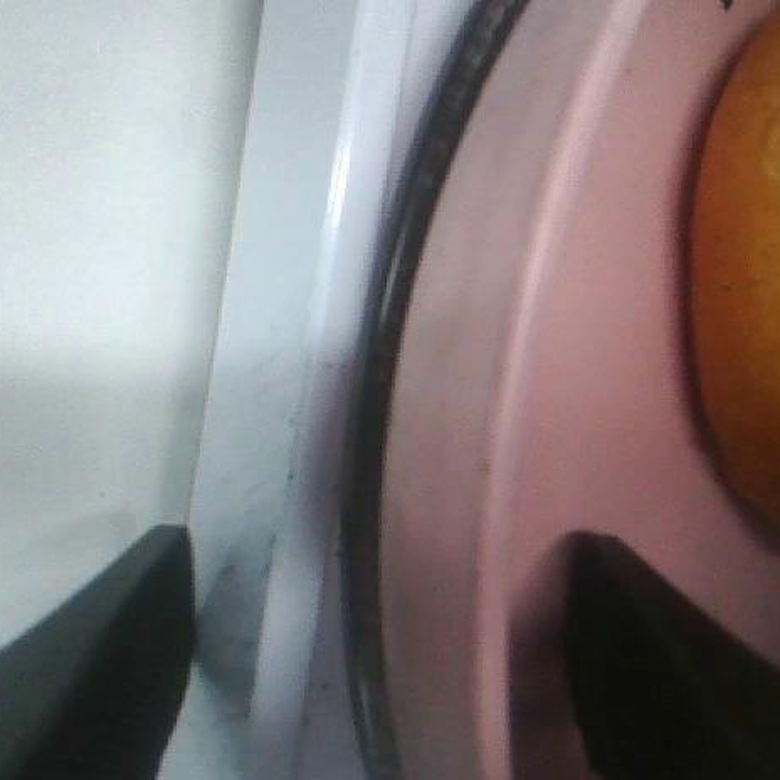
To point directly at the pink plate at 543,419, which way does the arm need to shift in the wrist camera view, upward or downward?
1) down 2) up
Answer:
2
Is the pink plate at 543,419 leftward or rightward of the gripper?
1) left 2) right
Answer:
2
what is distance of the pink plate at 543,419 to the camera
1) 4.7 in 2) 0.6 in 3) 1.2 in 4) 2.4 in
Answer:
1
